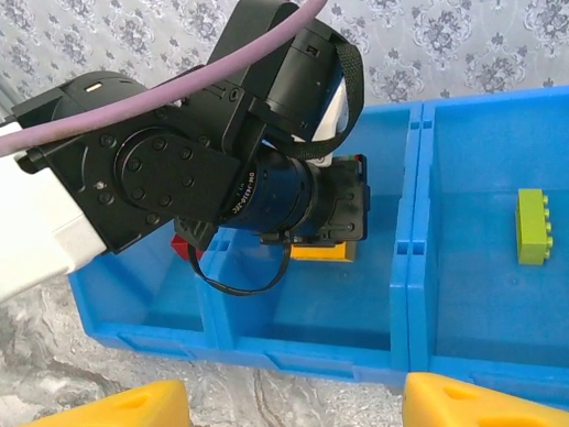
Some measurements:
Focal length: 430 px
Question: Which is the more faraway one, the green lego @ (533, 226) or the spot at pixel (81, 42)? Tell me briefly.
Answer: Probably the spot at pixel (81, 42).

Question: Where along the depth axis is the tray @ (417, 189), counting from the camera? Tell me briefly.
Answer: 12.9 in.

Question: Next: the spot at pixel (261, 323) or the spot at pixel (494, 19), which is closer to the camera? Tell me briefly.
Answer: The spot at pixel (261, 323) is the nearer one.

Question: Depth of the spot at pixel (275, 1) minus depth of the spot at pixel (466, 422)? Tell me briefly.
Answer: That's about 5.8 in.

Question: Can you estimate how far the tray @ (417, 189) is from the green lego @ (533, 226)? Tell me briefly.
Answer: It's about 4.8 in.

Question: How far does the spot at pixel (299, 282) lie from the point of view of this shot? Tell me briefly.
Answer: Depth: 17.2 in.

